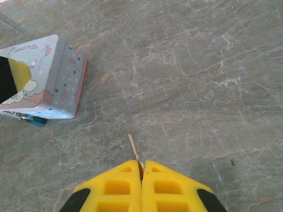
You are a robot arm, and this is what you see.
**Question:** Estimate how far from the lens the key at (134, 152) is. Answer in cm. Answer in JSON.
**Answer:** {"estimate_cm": 24.2}

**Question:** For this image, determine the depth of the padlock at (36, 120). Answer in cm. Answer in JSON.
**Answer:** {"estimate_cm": 31.9}

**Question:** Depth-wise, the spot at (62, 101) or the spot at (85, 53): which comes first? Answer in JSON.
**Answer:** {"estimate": "spot at (62, 101)"}

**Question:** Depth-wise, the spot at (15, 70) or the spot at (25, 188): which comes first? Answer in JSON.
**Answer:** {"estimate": "spot at (15, 70)"}

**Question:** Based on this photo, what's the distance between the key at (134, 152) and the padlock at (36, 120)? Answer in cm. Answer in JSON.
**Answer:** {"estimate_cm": 20.5}

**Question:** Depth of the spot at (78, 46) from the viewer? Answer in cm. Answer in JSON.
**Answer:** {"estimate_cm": 37.2}

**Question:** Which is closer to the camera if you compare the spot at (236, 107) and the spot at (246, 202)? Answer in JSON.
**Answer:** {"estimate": "spot at (246, 202)"}

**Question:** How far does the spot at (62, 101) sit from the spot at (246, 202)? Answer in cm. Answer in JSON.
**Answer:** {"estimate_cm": 28.4}

